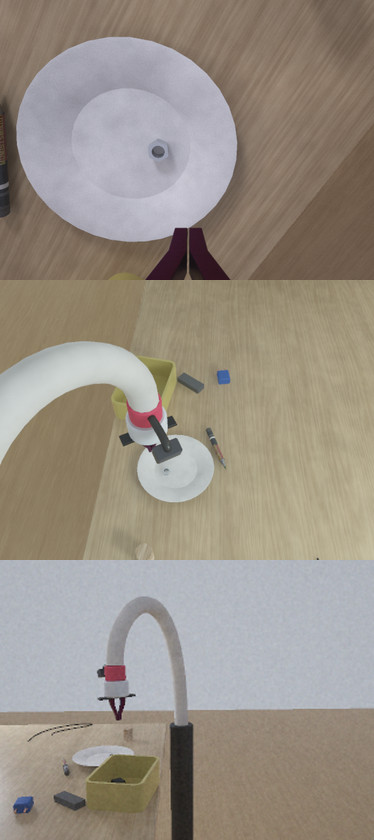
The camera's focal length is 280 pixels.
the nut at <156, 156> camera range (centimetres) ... 24.1
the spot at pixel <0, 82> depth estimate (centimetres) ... 23.0
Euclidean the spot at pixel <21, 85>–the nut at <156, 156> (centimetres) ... 12.2
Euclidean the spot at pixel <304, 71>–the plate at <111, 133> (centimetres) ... 16.8
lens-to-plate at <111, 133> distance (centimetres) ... 24.0
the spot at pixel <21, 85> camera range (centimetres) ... 23.1
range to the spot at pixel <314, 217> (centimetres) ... 130.6
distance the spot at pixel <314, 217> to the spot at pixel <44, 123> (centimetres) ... 134.5
